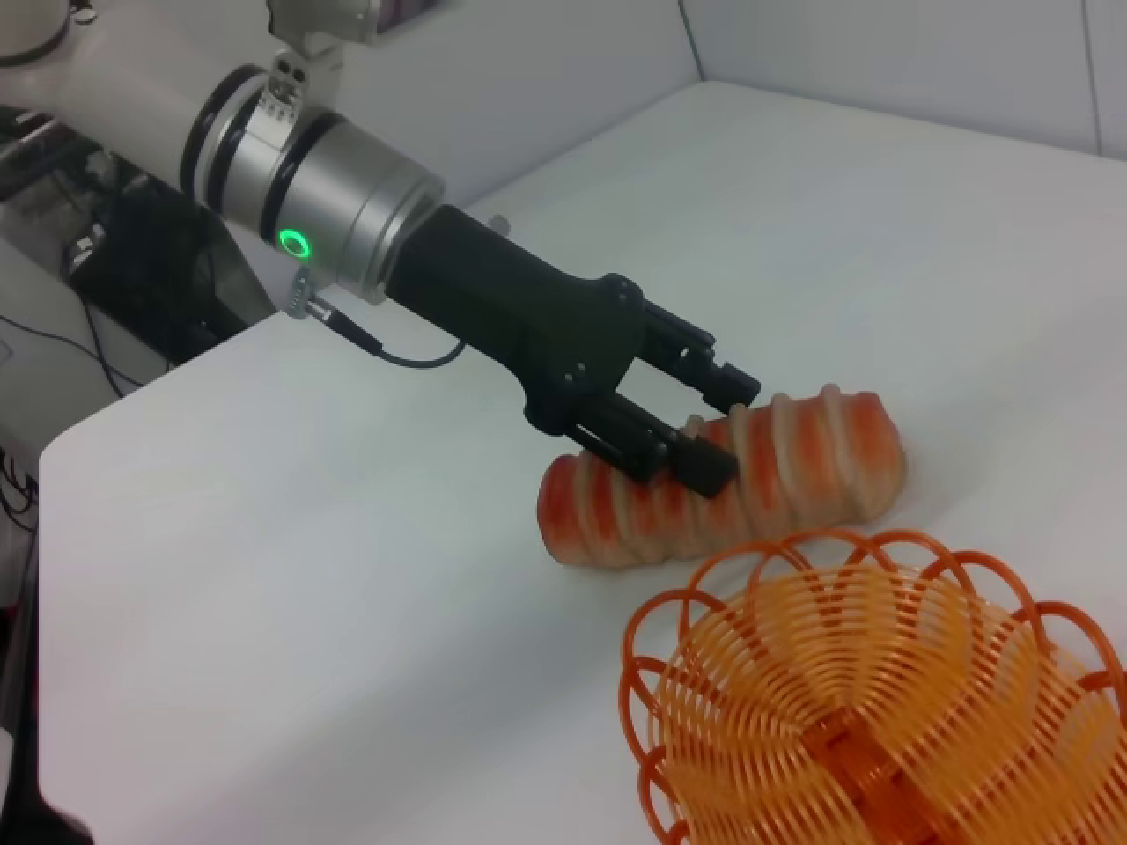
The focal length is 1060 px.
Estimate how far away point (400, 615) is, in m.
0.473
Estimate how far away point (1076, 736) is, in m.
0.292
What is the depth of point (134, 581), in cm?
58.8
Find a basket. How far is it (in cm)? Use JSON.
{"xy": [881, 706], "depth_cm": 32.5}
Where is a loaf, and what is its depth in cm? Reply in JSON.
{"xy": [810, 449], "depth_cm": 40.3}
